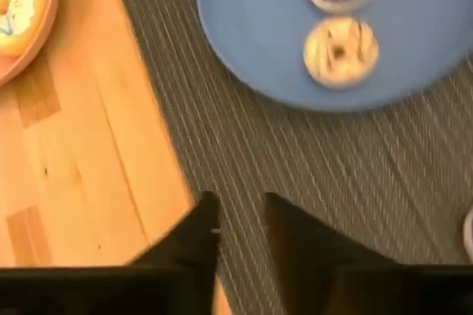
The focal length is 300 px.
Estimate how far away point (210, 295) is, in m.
0.075
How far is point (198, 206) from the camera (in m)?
0.094
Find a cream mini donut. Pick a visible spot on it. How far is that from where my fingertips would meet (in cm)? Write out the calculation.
Where the fingertips would meet: at (244, 205), depth ≈ 10.9 cm
Cream mini donut: at (341, 47), depth ≈ 20.1 cm
Ahead = object depth - fingertip depth = 20.1 - 10.9 = 9.2 cm
Right of the fingertips ≈ 7.5 cm
Down from the fingertips ≈ -9.2 cm
Total distance = √(ahead² + right² + down²) = √(9.2² + 7.5² + (-9.2)²) = 15.0 cm
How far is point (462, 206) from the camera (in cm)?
19.6
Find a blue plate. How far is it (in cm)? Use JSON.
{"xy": [428, 21], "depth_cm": 20.3}
